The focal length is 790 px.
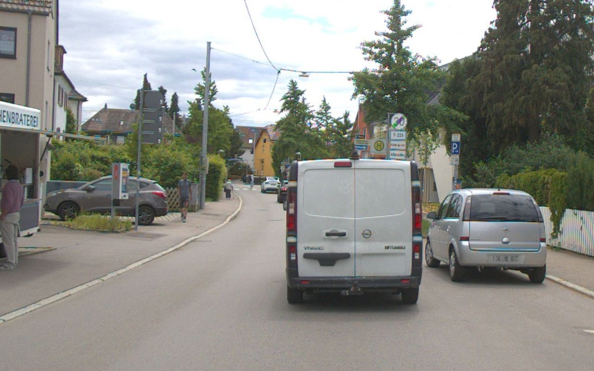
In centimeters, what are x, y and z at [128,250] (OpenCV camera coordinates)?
(-397, 146, 1925)

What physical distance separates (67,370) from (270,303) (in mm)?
3886

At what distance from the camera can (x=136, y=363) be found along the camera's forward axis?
733 cm

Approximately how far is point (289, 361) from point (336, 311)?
3.05 m

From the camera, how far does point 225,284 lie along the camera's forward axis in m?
13.4

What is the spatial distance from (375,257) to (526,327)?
2.07m

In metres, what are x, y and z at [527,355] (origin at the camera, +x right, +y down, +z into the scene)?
(2.24, 1.57, 7.52)

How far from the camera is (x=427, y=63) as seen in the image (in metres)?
30.6

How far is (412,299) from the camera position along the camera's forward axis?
34.9 feet

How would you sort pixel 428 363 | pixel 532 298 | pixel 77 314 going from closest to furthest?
pixel 428 363 → pixel 77 314 → pixel 532 298

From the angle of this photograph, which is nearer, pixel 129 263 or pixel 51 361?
pixel 51 361

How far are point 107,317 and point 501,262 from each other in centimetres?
680

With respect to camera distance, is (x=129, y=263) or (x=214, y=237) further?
(x=214, y=237)

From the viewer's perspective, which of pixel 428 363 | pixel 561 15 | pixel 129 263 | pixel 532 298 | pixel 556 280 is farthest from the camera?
pixel 561 15

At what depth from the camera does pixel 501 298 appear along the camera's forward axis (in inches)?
465

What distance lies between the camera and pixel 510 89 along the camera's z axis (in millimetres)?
31399

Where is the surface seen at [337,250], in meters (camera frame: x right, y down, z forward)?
(0.53, 0.79, 10.08)

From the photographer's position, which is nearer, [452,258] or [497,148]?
[452,258]

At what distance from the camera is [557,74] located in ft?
98.2

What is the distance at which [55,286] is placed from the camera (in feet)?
41.4

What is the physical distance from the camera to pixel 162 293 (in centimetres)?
1245

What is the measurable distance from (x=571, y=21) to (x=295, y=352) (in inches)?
1132

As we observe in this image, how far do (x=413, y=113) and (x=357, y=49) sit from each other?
3075 millimetres
